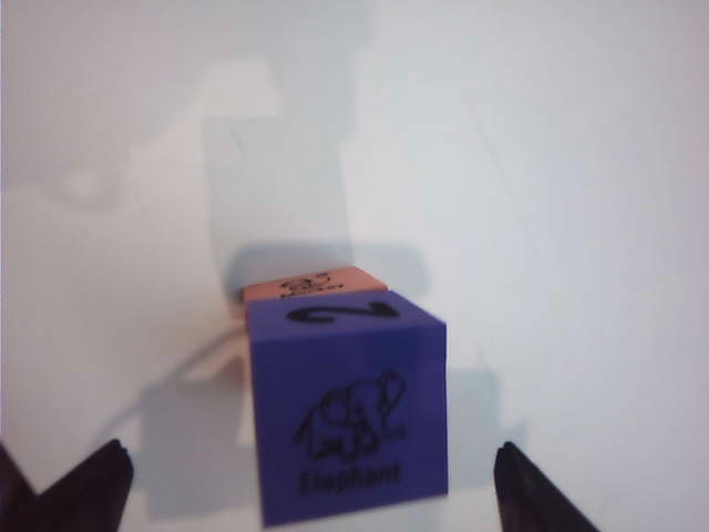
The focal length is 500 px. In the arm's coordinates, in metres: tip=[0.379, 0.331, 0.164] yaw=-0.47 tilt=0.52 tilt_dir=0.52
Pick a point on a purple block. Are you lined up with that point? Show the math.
Purple block: pixel (349, 406)
Going straight down, the gripper lands at: (292, 405)
Gap right in the picture ≈ 0.014 m
Gap up in the picture ≈ -0.001 m
Picture right, in the arm's axes = (cos(yaw), sin(yaw)) = (cos(-0.47), sin(-0.47)) = (0.892, -0.453)
Picture up, in the arm's axes = (-sin(yaw), cos(yaw)) = (0.453, 0.892)
Move = gap right × picture right + gap up × picture up = 0.014 × (0.892, -0.453) + (-0.001) × (0.453, 0.892) = (0.012, -0.007) m
New position = tip + move = (0.379, 0.331) + (0.012, -0.007) = (0.391, 0.324) m
Length of the move = √(0.012² + (-0.007)²) = 0.014 m
Lined up (within 0.02 m)? 0.014 < 0.02, so yes
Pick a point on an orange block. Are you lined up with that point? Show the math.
Orange block: pixel (314, 286)
Going straight down, the gripper lands at: (292, 405)
Gap right in the picture ≈ 0.019 m
Gap up in the picture ≈ 0.018 m
Picture right, in the arm's axes = (cos(yaw), sin(yaw)) = (cos(-0.47), sin(-0.47)) = (0.892, -0.453)
Picture up, in the arm's axes = (-sin(yaw), cos(yaw)) = (0.453, 0.892)
Move = gap right × picture right + gap up × picture up = 0.019 × (0.892, -0.453) + 0.018 × (0.453, 0.892) = (0.025, 0.007) m
New position = tip + move = (0.379, 0.331) + (0.025, 0.007) = (0.404, 0.338) m
Length of the move = √(0.025² + 0.007²) = 0.026 m
Lined up (within 0.02 m)? 0.026 ≥ 0.02, so no
